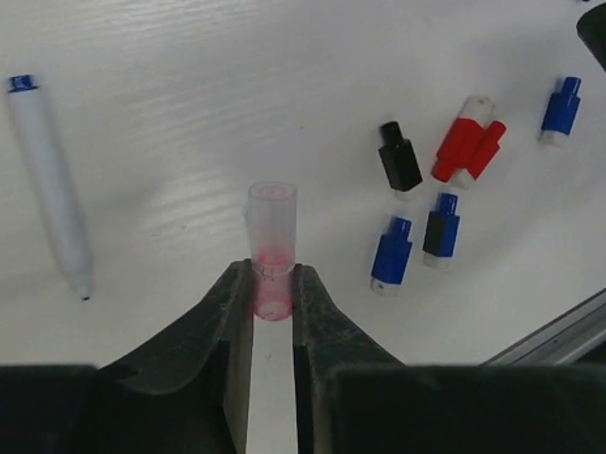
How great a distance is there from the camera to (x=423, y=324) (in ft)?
0.97

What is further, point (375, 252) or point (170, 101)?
point (375, 252)

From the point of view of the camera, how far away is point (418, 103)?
0.841 feet

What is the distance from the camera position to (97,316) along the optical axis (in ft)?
0.67

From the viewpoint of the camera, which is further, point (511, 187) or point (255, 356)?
point (511, 187)

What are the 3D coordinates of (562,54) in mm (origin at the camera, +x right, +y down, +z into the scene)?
(152, -102, 299)

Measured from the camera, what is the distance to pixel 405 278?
0.28 metres

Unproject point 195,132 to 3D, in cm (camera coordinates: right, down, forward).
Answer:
(-4.4, -3.8, 20.5)

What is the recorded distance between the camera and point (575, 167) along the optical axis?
330mm

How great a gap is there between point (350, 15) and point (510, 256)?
182 millimetres

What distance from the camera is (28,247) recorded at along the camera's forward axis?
0.607ft

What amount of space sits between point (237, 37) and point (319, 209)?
0.09m

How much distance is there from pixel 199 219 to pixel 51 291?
0.06 m

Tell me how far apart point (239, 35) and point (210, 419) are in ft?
0.55

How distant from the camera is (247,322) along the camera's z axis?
0.401 ft

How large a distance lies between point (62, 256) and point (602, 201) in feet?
1.12

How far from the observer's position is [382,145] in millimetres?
251

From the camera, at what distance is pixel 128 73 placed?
0.614 feet

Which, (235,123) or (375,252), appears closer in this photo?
(235,123)

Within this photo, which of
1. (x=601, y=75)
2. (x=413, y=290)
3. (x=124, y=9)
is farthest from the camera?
(x=601, y=75)

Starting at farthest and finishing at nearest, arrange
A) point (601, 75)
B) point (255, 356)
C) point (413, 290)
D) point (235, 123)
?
point (601, 75) > point (413, 290) > point (255, 356) > point (235, 123)

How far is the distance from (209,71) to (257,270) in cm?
9.8

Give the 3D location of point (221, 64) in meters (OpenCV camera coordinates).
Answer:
(-0.033, -0.065, 0.203)
